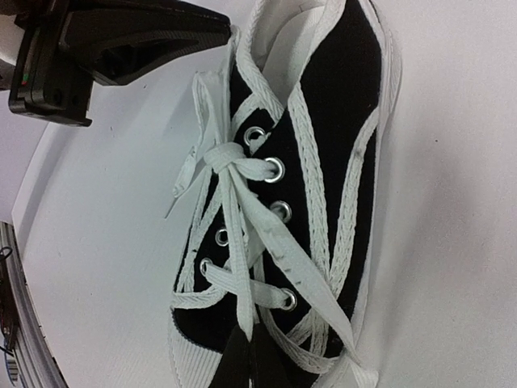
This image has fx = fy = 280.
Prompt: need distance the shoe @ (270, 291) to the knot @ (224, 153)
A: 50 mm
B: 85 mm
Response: A: 50 mm

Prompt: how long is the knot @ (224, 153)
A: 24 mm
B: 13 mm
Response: B: 13 mm

